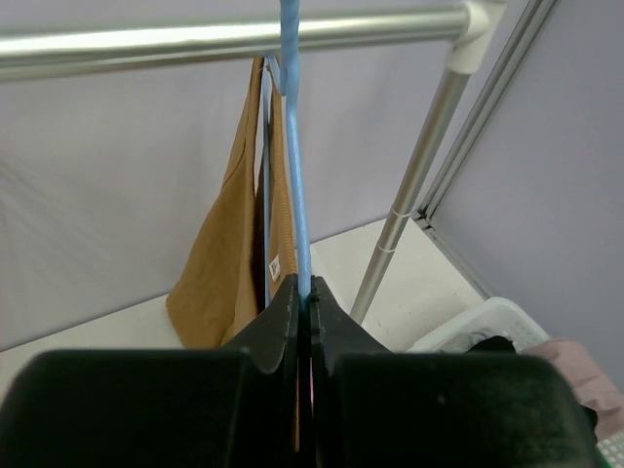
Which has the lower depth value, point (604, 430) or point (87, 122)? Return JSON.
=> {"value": "point (87, 122)"}
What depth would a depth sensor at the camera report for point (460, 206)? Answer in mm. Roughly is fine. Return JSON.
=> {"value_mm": 844}
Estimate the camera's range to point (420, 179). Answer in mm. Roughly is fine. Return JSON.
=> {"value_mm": 367}
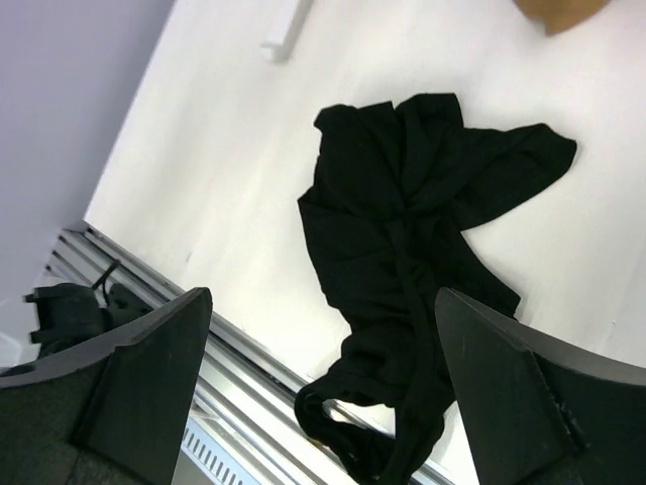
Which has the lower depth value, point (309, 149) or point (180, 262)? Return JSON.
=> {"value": "point (309, 149)"}
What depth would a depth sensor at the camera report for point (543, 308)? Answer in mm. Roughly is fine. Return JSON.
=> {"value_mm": 328}
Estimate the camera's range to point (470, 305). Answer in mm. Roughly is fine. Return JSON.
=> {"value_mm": 122}
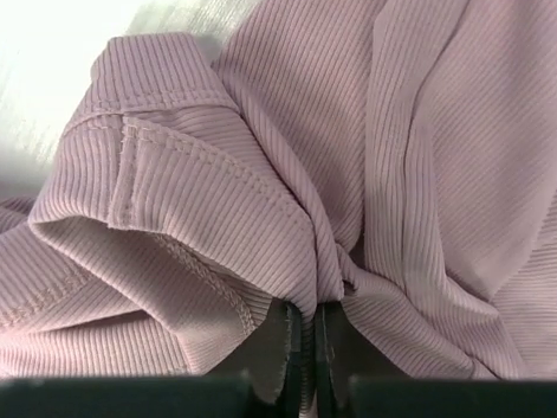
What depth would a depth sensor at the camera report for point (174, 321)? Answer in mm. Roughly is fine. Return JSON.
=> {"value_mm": 126}
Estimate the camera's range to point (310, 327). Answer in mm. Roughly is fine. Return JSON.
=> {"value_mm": 108}
